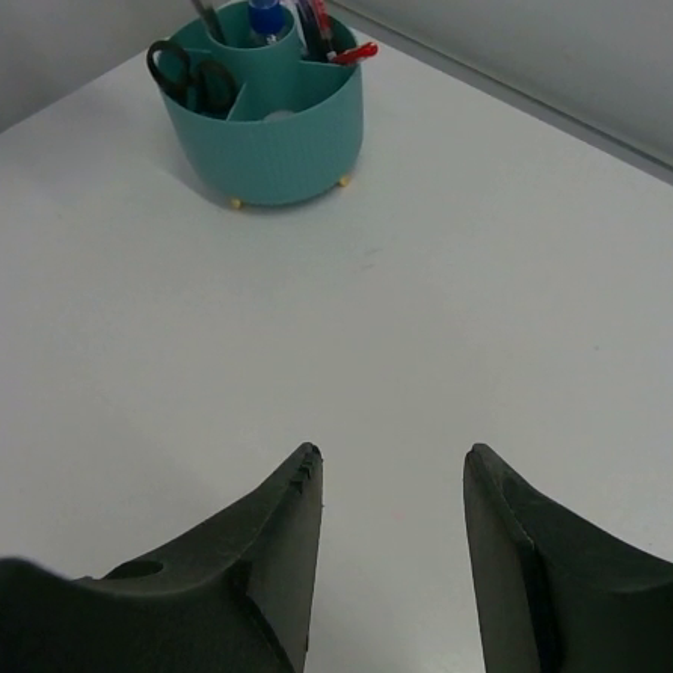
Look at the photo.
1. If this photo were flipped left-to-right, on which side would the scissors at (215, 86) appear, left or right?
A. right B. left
A
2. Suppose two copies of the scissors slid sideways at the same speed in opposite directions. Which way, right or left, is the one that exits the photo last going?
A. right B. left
A
